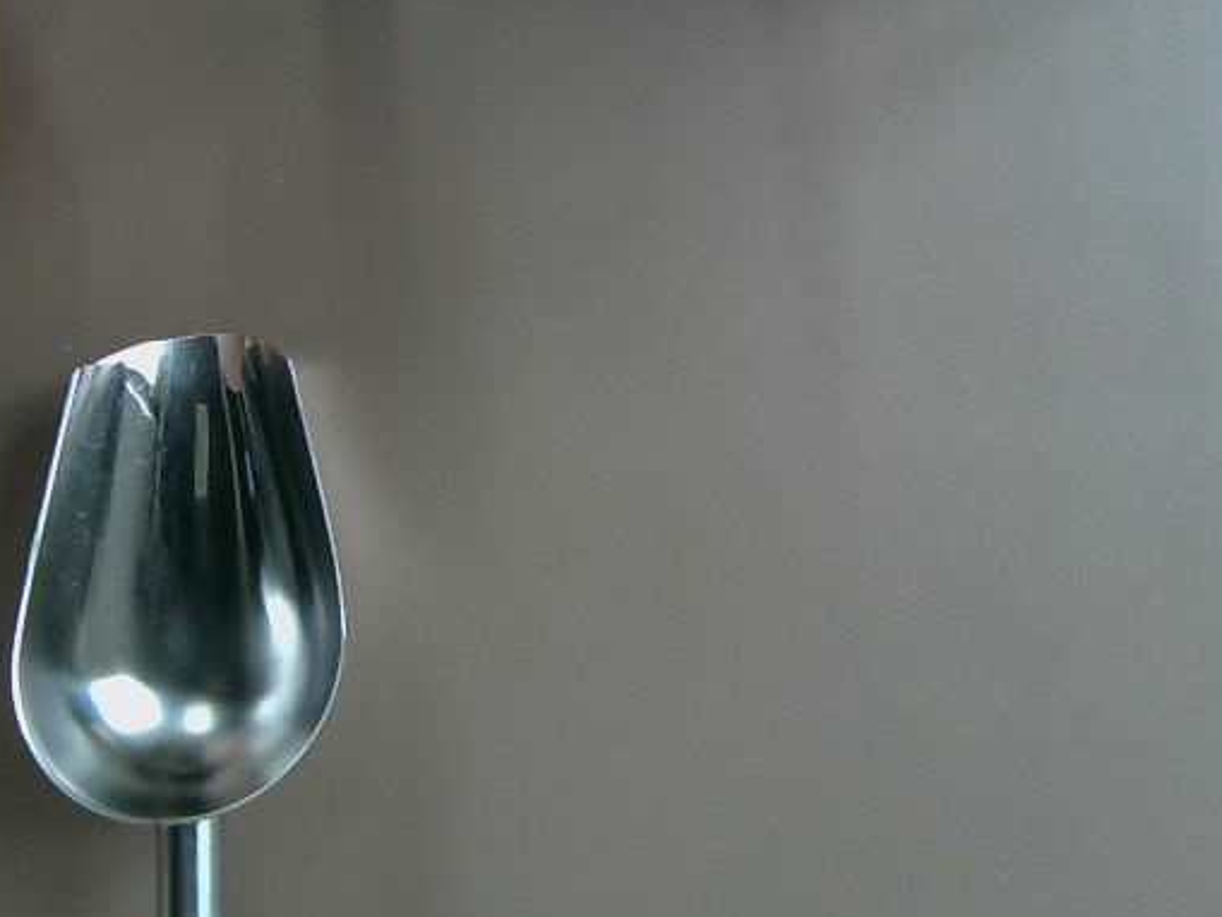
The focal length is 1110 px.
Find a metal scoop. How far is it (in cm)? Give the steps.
Position in the image: (181, 613)
Endpoints: (146, 821), (234, 337)
Span in the image = sqrt((234 - 146)^2 + (821 - 337)^2) = 492 px
Actual span ≈ 14.7 cm
Distance from the camera = focal length * actual span / span in the image = 1110 * 14.7 / 492 = 33.2 cm
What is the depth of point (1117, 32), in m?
0.371
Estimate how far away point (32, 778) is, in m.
0.358
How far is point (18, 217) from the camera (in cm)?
37.1
